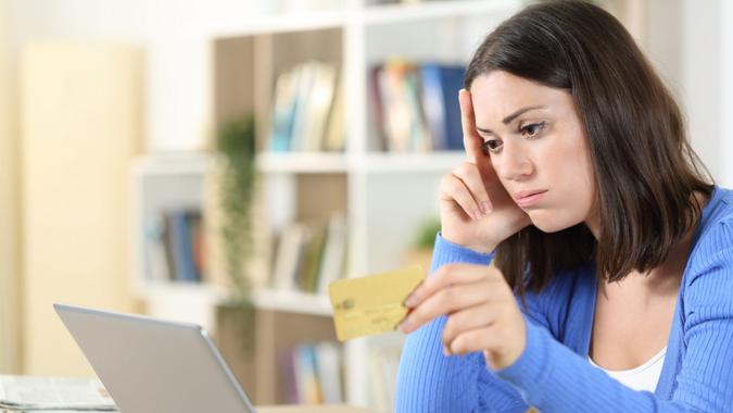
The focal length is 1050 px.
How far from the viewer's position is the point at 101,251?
171 inches

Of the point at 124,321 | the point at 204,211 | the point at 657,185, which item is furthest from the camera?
the point at 204,211

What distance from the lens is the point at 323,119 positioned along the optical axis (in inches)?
140

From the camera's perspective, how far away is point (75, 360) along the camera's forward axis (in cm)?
428

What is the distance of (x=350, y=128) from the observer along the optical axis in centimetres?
342

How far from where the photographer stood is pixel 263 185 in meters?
3.72

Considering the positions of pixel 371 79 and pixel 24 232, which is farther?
pixel 24 232

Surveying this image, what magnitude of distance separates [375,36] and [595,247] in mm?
1828

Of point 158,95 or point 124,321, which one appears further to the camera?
point 158,95

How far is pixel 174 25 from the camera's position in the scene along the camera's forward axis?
4.61 metres

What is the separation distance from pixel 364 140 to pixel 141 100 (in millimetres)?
1561

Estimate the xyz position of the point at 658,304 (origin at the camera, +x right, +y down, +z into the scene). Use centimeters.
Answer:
(42, 14, 152)

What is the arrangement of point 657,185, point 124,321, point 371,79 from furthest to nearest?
point 371,79
point 657,185
point 124,321

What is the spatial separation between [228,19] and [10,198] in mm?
1208

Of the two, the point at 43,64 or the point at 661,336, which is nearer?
the point at 661,336

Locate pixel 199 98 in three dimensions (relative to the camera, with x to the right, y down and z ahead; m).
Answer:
(-0.71, -0.46, 4.50)

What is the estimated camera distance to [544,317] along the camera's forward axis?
1683mm

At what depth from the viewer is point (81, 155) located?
4.32 m

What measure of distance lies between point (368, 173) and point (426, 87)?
33 centimetres

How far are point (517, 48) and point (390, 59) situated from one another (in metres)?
1.97

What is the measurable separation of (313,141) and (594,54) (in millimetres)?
2255

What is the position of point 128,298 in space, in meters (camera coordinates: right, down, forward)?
(-0.99, 0.38, 4.39)

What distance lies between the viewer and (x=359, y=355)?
338 cm
